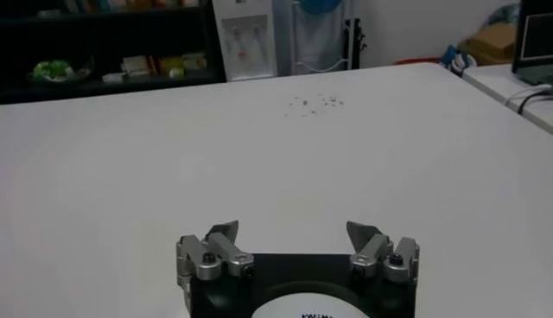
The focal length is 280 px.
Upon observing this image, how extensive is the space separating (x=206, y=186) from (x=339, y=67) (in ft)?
5.929

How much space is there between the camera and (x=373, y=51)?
6.388 feet

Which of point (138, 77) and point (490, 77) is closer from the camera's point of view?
point (490, 77)

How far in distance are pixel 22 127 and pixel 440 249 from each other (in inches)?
29.57

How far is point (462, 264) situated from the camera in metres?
0.257

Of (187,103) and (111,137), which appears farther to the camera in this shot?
(187,103)

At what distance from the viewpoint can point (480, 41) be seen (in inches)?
68.48

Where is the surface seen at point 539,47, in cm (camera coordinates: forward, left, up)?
(54.4, -50.2, 21.8)

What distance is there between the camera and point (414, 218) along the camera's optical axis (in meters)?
0.305

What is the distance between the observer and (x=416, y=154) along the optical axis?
394mm

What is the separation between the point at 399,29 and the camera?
187.5 cm

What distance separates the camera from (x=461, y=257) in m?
0.263

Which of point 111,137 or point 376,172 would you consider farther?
point 111,137

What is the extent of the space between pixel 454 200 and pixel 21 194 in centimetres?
56.6

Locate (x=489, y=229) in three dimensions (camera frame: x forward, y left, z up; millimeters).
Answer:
(285, -214, -70)

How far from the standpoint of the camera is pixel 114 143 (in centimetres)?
48.8

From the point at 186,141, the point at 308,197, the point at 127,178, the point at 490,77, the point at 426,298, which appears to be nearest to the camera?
the point at 426,298

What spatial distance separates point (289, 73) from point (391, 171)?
68.39 inches

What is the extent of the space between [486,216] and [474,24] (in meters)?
2.140

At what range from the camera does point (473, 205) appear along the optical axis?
31.2 centimetres

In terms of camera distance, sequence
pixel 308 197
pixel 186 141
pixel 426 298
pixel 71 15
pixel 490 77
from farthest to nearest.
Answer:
1. pixel 71 15
2. pixel 490 77
3. pixel 186 141
4. pixel 308 197
5. pixel 426 298

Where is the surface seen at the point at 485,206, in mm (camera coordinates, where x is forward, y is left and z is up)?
(310, -227, -52)

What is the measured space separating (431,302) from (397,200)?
0.389 feet
